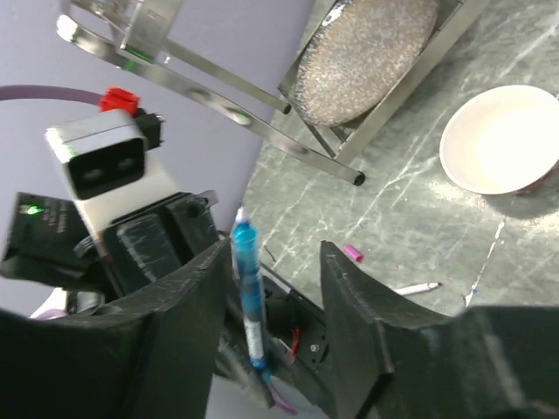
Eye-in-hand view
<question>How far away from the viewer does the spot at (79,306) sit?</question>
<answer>I'd say 31.7 cm.</answer>
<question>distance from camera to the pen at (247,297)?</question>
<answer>14.4 cm.</answer>
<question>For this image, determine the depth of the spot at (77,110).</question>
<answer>I'd say 58.5 cm.</answer>
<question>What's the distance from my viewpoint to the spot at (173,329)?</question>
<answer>Close to 7.9 cm.</answer>
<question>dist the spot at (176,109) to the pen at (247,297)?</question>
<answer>About 60.0 cm apart.</answer>
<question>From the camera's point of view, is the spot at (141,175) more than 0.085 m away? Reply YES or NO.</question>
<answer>YES.</answer>
